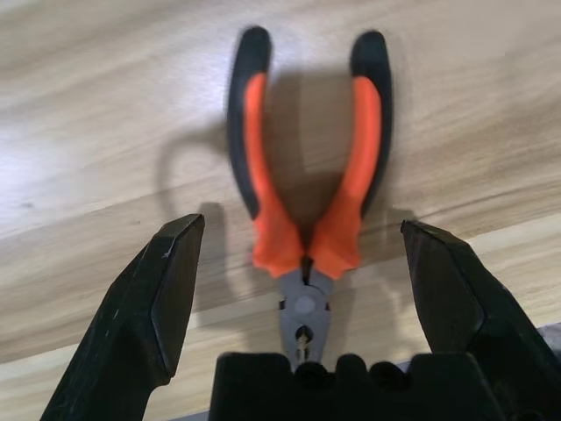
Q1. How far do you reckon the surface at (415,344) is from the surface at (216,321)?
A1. Approx. 9.2 cm

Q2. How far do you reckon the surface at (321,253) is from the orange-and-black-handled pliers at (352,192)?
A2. Approx. 2.4 cm

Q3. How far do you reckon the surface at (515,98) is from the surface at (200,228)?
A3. Approx. 12.6 cm

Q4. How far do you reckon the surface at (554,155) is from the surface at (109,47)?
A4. Approx. 17.4 cm

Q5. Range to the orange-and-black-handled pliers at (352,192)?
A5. Approx. 12.0 cm

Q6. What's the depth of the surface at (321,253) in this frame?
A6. Approx. 12.5 cm

